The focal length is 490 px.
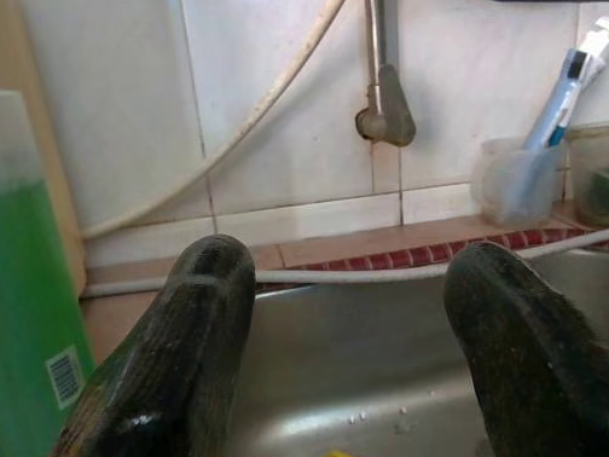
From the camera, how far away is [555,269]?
436 mm

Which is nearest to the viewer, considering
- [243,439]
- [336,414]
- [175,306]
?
[175,306]

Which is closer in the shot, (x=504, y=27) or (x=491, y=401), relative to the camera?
(x=491, y=401)

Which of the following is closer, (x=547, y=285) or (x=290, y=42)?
(x=547, y=285)

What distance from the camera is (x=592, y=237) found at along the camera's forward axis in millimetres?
426

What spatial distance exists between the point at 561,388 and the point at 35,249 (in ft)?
0.670

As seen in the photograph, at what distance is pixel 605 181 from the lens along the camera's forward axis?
42.2 cm

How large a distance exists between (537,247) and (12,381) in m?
0.402

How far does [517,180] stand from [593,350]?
0.423 meters

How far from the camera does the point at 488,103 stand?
0.484 metres

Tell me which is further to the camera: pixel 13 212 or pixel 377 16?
pixel 377 16

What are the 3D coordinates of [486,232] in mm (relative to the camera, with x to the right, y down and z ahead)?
(177, 4, 468)

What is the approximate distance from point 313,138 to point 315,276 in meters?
0.137

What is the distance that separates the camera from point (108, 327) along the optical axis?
35.1 centimetres

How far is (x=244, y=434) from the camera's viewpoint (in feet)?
1.302

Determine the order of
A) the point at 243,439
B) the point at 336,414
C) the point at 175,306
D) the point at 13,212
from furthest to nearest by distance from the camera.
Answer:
the point at 336,414 > the point at 243,439 > the point at 13,212 > the point at 175,306

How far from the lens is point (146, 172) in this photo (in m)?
0.441

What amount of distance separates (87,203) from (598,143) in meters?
0.456

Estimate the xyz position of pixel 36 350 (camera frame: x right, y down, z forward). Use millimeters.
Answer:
(-114, 52, 208)

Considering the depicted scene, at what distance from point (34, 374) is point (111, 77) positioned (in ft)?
0.933

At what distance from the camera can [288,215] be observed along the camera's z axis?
47.9 centimetres

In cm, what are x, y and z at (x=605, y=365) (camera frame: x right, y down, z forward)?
(3.9, 1.8, 6.1)

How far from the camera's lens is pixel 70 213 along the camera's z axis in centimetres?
39.8
